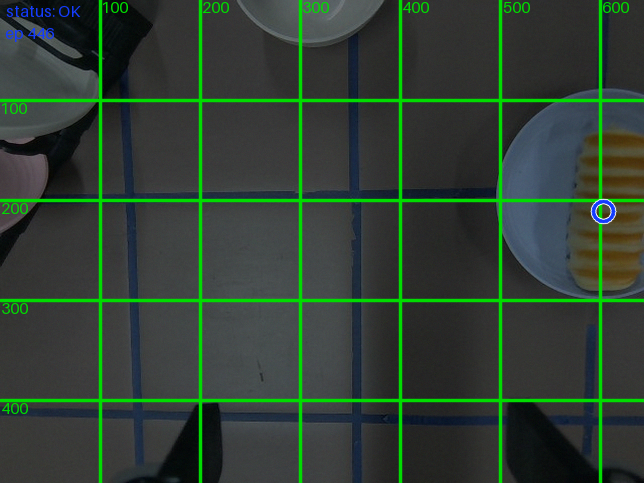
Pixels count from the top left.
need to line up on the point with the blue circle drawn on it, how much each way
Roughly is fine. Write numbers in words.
two hundred forty-five millimetres right; fifty-five millimetres up

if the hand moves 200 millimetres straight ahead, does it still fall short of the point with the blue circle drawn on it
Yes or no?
yes

